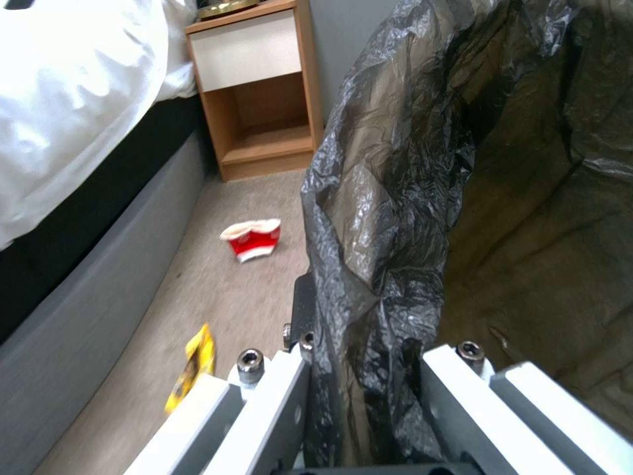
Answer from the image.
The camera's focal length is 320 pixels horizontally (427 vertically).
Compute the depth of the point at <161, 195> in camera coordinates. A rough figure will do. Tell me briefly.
About 837 mm.
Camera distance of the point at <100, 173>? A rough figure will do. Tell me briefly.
Around 692 mm.
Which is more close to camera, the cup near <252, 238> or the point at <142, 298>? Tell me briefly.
It's the point at <142, 298>.
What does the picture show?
A gripper holds a dark plastic bag in a carpeted bedroom, with a bed, a small nightstand, and a crumpled red and white item and a yellow item on the floor.
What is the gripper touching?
It is touching a thin black plastic bag.
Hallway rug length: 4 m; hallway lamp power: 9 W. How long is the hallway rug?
4 m
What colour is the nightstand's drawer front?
White or cream
